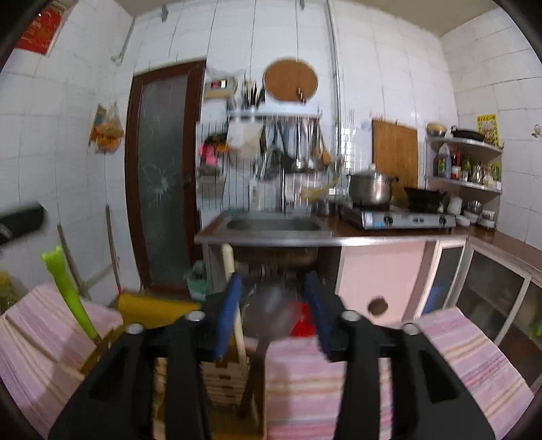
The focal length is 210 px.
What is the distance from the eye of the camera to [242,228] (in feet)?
3.118

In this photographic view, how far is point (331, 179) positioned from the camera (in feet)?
4.293

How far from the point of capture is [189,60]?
110.9 cm

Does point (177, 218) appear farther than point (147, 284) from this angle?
No

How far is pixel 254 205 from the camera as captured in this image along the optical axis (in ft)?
4.296

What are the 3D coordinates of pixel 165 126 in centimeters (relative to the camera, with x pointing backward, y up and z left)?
(-125.0, 69.1, 76.3)

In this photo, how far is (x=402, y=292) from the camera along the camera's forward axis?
3.298 feet

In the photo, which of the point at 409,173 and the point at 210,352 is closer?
the point at 210,352

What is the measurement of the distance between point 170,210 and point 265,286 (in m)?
1.471

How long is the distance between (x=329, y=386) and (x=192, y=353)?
0.242 meters

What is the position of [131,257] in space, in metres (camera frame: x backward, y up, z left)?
(-1.472, -0.299, 1.190)

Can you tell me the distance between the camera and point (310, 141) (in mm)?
1225

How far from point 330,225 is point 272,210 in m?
0.431

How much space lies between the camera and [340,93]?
3.902 feet

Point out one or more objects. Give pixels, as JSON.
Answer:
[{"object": "grey ladle", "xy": [267, 314]}]

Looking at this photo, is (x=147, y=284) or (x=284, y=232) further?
(x=147, y=284)

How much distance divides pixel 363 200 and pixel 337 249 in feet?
1.045

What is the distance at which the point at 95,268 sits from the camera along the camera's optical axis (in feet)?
3.864
